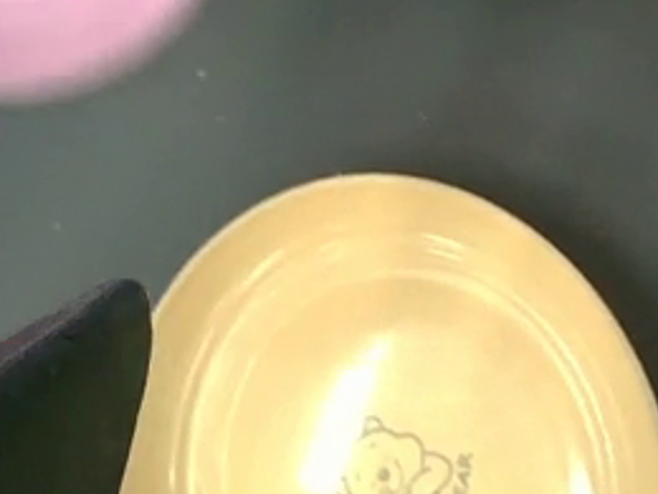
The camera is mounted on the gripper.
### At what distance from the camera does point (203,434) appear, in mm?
approximately 355 mm

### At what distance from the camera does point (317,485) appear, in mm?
approximately 335 mm

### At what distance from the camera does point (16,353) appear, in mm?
approximately 116 mm

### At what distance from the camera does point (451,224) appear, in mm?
approximately 301 mm

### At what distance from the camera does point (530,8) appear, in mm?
approximately 314 mm

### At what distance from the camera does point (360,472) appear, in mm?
approximately 326 mm

